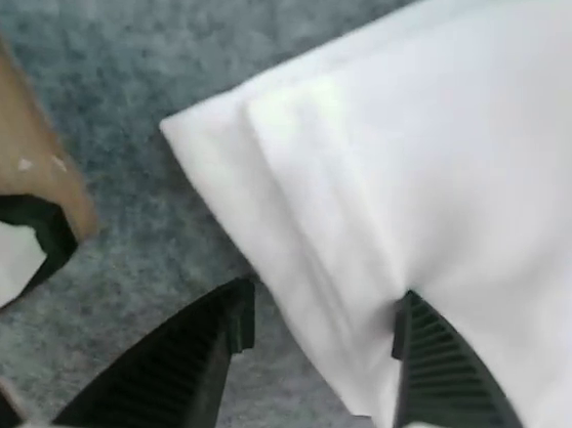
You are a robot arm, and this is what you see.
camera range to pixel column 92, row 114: 10.0 centimeters
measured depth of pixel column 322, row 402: 14.7 centimeters
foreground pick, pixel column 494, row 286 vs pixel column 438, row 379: pixel column 438, row 379
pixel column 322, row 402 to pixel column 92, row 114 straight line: 10.9 centimeters
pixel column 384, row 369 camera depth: 13.7 centimeters
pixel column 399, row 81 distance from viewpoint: 9.5 centimeters
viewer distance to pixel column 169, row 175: 10.7 centimeters
